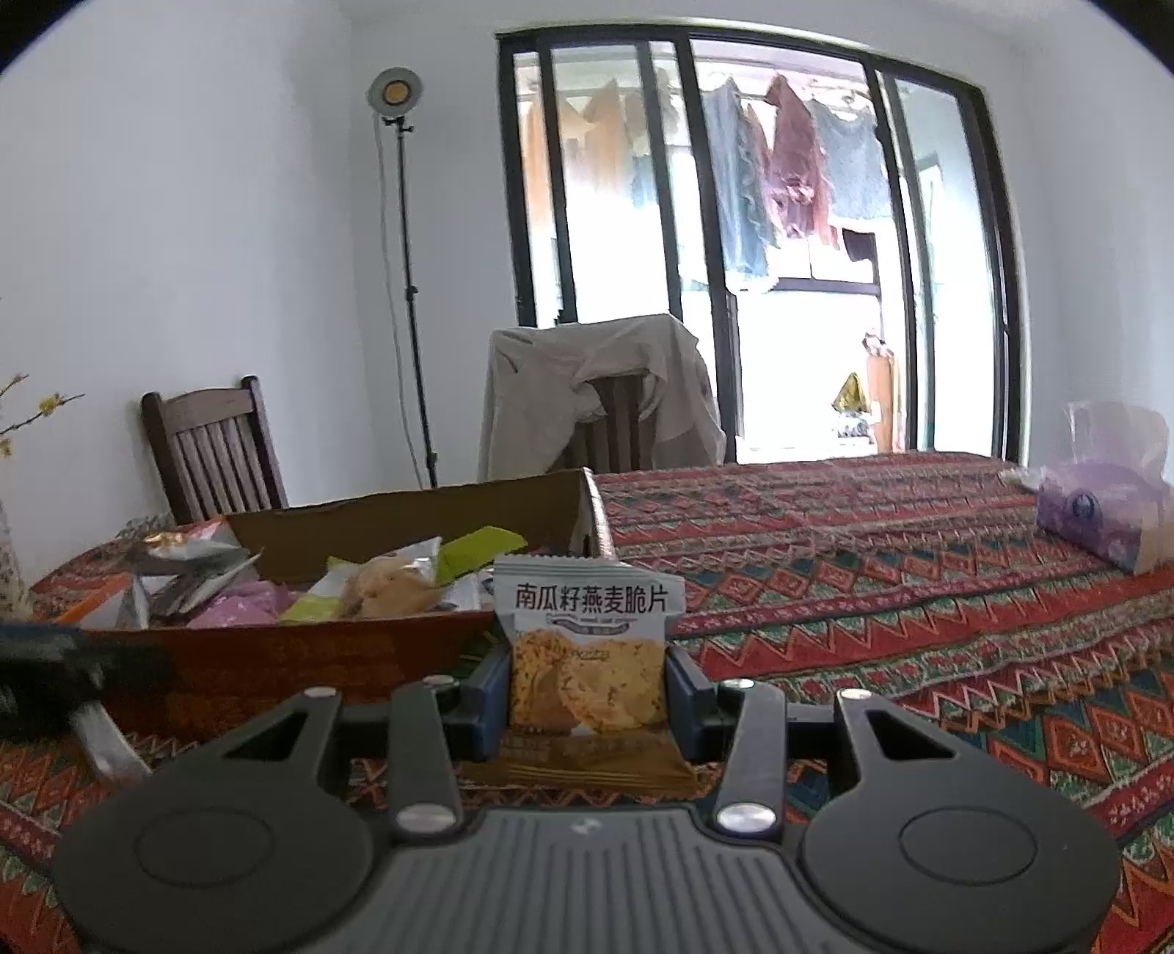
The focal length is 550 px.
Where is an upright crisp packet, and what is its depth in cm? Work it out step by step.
Pixel: (589, 644)
Edge pixels: (510, 643), (664, 647)
Size in the image = sqrt((664 - 510)^2 + (647 - 643)^2) = 154 px
True size: about 4.1 cm
Distance from the camera = focal length * true size / size in the image = 550 * 4.1 / 154 = 14.6 cm
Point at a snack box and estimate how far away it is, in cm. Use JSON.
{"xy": [293, 652], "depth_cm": 19.7}
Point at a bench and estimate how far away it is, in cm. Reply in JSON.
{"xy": [881, 588], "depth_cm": 31.9}
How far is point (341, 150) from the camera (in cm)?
146.0
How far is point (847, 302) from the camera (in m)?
3.319
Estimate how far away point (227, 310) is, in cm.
98.0
